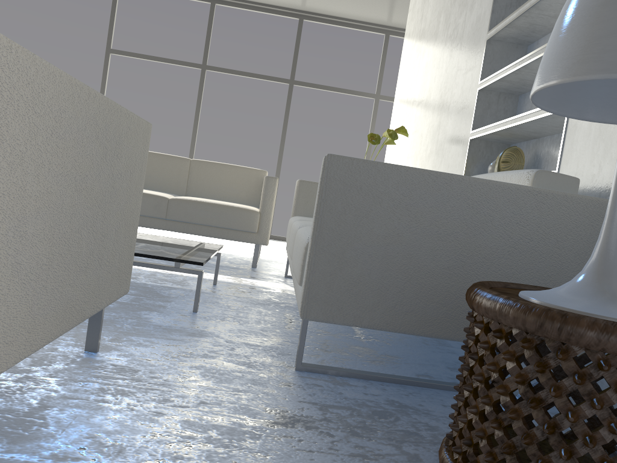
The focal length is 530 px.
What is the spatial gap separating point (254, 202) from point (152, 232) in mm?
1222

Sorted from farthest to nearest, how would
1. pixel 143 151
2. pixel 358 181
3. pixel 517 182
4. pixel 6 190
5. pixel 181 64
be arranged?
pixel 181 64 → pixel 517 182 → pixel 358 181 → pixel 143 151 → pixel 6 190

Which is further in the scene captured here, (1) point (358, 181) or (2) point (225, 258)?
(2) point (225, 258)

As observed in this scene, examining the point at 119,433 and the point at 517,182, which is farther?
the point at 517,182

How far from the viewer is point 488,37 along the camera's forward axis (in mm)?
2678

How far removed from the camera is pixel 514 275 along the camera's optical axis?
142cm

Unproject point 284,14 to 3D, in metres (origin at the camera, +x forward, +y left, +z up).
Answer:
(5.80, 0.26, 2.36)

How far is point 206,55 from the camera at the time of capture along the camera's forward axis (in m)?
5.77

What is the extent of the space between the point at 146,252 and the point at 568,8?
152 centimetres

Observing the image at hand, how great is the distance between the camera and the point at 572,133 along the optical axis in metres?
1.77

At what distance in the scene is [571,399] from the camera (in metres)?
1.56

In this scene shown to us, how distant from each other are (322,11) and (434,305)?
4.98 metres

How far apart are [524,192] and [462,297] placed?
32 centimetres

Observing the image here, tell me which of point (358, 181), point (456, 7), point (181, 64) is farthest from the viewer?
point (181, 64)

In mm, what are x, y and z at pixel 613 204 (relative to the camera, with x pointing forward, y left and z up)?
(938, -535, 48)

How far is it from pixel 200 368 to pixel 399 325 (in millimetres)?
528

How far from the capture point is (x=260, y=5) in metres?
5.72

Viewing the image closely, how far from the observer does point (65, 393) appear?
1079 millimetres

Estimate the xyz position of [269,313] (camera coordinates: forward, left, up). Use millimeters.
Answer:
(2132, 157, -326)

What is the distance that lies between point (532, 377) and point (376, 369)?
0.80 meters

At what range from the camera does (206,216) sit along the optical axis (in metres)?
3.34

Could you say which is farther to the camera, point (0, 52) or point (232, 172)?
point (232, 172)

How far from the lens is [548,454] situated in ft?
2.62
